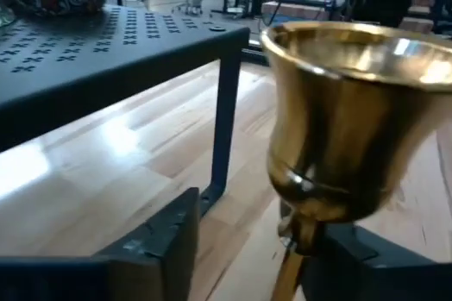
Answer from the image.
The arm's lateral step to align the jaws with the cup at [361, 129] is 1.9cm to the right.
